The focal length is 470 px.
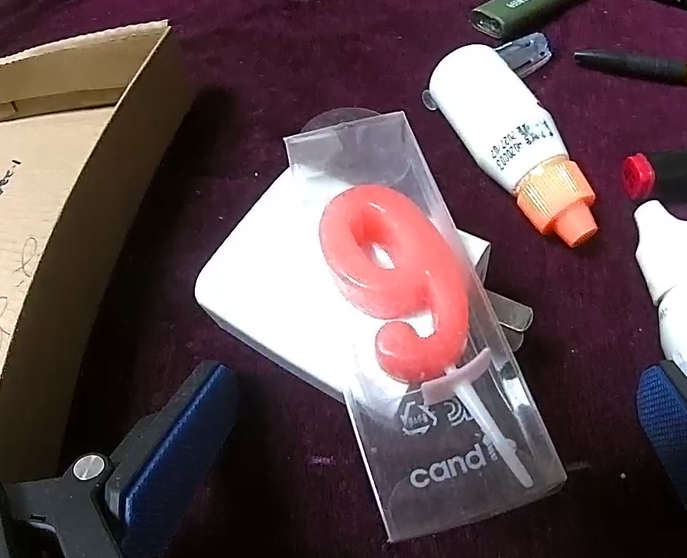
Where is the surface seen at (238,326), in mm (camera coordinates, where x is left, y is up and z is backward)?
(23, -10, -101)

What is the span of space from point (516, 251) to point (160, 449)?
0.102m

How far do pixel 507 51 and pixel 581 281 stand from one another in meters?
0.101

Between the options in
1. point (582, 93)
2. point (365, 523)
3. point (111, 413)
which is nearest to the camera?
point (365, 523)

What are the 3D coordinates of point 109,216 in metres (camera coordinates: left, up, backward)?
(0.074, 0.017, -0.132)

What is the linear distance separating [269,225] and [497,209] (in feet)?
0.221

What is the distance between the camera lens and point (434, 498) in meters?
0.073

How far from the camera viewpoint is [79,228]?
11.6 cm

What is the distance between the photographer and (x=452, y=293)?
0.083 m

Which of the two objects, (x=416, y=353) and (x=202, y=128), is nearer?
(x=416, y=353)

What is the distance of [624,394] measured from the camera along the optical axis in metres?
0.099

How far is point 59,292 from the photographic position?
4.30 inches

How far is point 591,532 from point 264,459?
0.259ft

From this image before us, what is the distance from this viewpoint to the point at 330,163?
9.9 centimetres

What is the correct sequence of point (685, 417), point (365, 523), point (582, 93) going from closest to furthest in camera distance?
point (685, 417) → point (365, 523) → point (582, 93)

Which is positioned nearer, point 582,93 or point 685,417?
point 685,417

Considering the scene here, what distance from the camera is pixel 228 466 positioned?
0.355ft

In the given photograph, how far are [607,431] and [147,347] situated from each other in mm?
125

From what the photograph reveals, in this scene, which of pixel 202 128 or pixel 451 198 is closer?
pixel 451 198

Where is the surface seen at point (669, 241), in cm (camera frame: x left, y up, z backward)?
(-8.2, 0.8, -9.7)

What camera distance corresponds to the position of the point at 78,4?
279mm

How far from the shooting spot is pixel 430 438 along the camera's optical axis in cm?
7.7

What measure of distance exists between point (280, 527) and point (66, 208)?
0.095m
